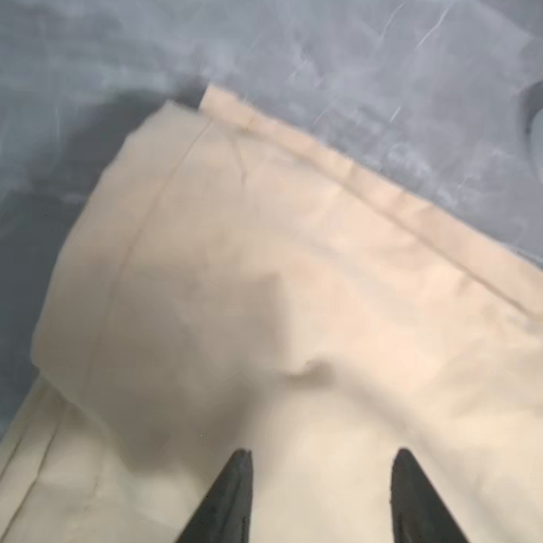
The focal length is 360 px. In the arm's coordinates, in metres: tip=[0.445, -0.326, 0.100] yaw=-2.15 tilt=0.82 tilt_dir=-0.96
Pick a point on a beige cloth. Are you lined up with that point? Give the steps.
Beige cloth: pixel (397, 328)
Going straight down, the gripper lands at: (252, 431)
Offset right in the picture ≈ 0.063 m
Offset up in the picture ≈ 0.044 m
Picture right, in the arm's axes = (cos(yaw), sin(yaw)) = (cos(-2.15), sin(-2.15)) = (-0.547, -0.837)
Picture up, in the arm's axes = (-sin(yaw), cos(yaw)) = (0.837, -0.547)
Move = offset right × picture right + offset up × picture up = 0.063 × (-0.547, -0.837) + 0.044 × (0.837, -0.547) = (0.002, -0.077) m
Target = tip + move = (0.445, -0.326) + (0.002, -0.077) = (0.447, -0.403) m
Length of the move = √(0.002² + (-0.077)²) = 0.077 m
Lined up (within 0.02 m)? 0.077 ≥ 0.02, so no
